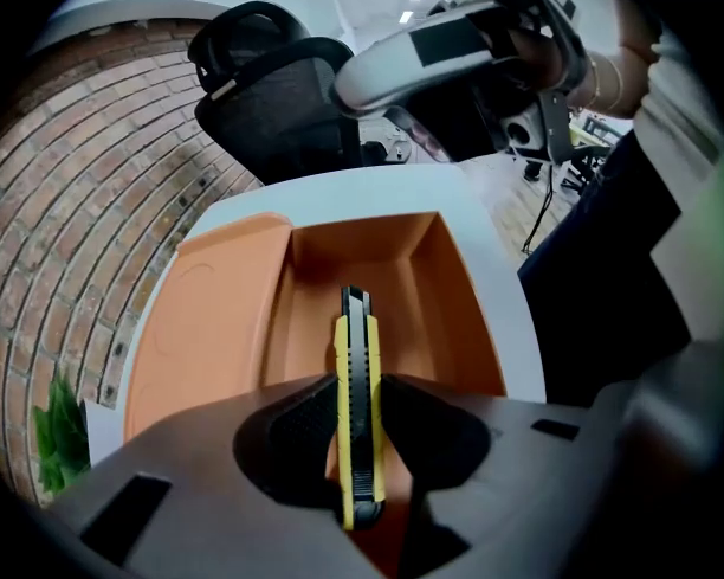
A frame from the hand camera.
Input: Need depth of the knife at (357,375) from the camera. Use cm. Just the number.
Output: 10.5
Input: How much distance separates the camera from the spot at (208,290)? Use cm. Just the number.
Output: 10.9
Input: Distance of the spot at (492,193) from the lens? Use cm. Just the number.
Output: 108.8
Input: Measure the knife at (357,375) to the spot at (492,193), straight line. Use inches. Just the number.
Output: 63.4
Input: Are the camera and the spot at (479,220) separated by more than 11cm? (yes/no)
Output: yes
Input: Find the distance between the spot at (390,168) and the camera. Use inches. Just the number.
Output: 11.6
